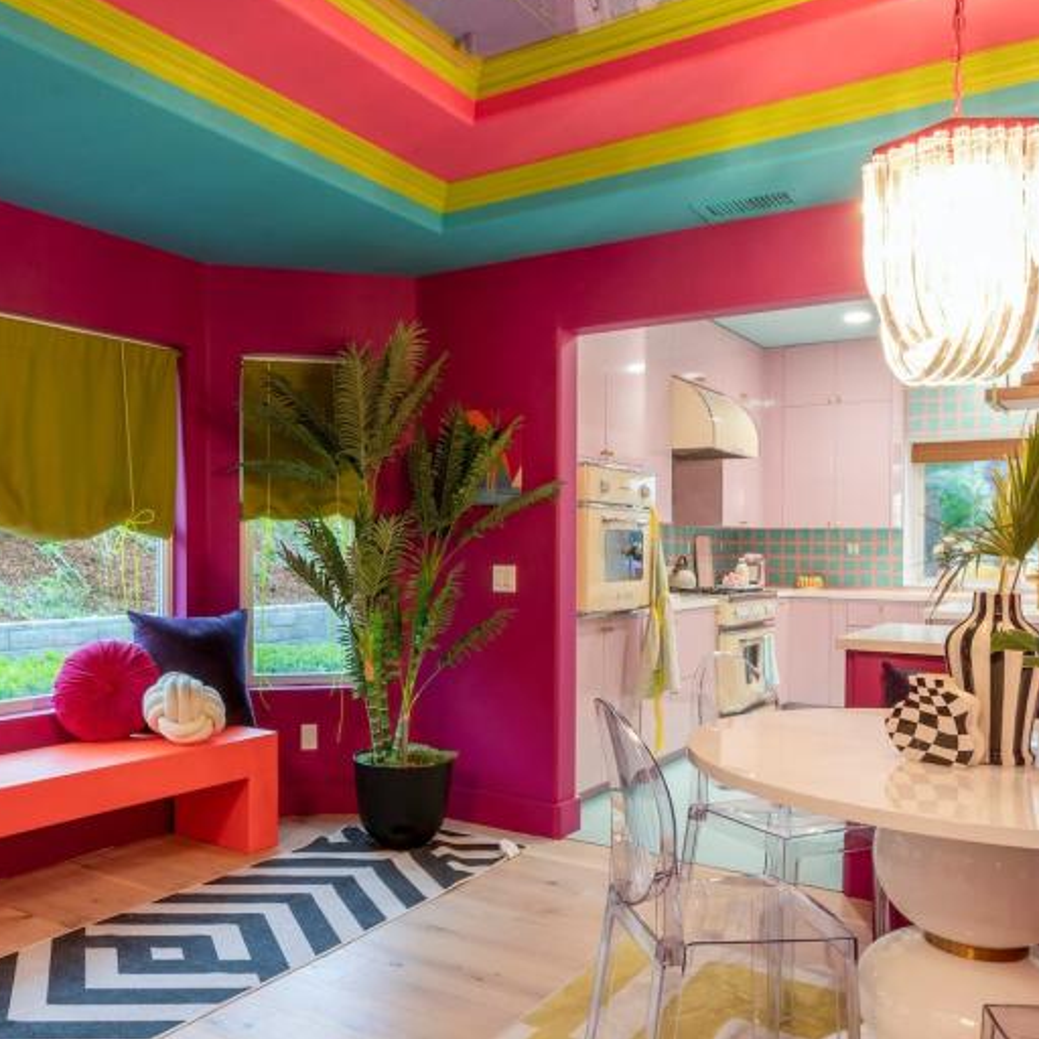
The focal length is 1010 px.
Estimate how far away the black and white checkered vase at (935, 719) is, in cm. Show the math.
Endpoints: (929, 673), (929, 763)
Real size ≈ 19.3 cm
Size in the image = 763 - 673 = 90 px
Distance = focal length · real size / size in the image = 1010 · 19.3 / 90 = 216.6 cm
